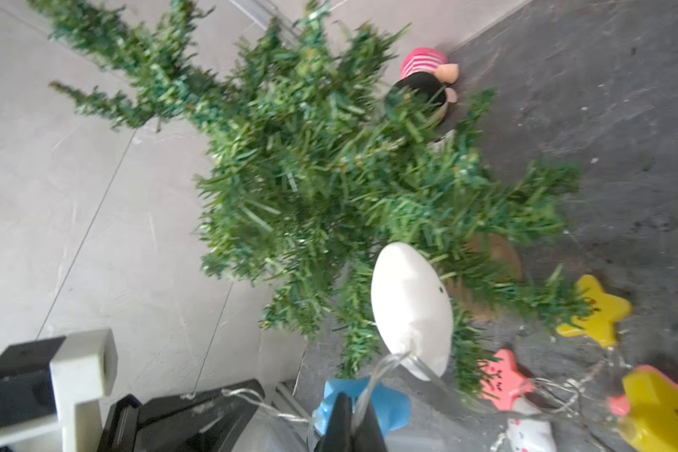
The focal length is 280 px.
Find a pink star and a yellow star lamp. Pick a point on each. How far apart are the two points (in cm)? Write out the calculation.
Pink star: pixel (507, 386), depth ~ 29.3 cm
Yellow star lamp: pixel (611, 308), depth ~ 24.5 cm
Difference in the image plane ~ 10.7 cm
Depth difference = 29.3 - 24.5 = 4.8 cm
Straight-line distance = sqrt(difference in the image plane**2 + depth difference**2) = sqrt(10.7**2 + 4.8**2) = 11.7 cm
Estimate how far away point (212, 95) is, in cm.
17.5
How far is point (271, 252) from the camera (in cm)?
18.4
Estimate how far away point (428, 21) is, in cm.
55.0
